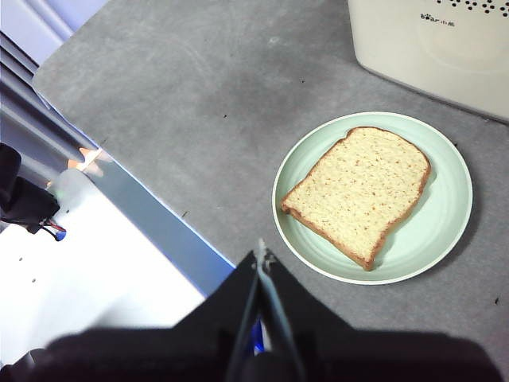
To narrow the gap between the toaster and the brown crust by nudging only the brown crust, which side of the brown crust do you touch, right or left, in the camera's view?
left

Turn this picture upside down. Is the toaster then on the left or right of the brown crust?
left

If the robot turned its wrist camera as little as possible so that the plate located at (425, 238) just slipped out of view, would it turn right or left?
left

